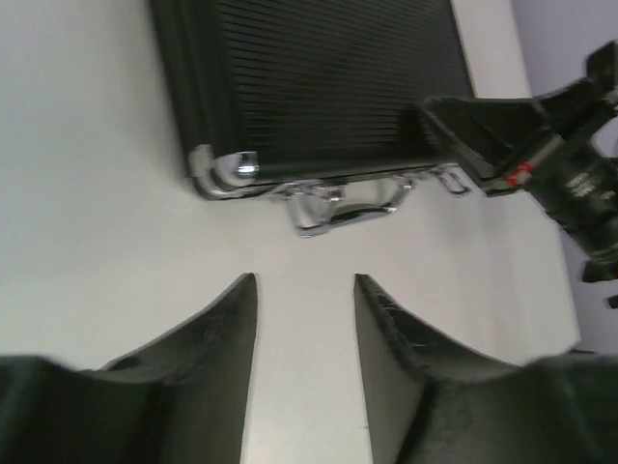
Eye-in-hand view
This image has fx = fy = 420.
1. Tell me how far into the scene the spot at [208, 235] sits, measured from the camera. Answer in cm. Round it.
It's about 27 cm away.
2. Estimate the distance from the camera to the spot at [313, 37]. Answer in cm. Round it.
I'd say 27 cm.
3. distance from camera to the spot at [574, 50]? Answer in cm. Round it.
I'd say 68 cm.
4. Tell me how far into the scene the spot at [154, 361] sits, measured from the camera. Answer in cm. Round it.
I'd estimate 7 cm.
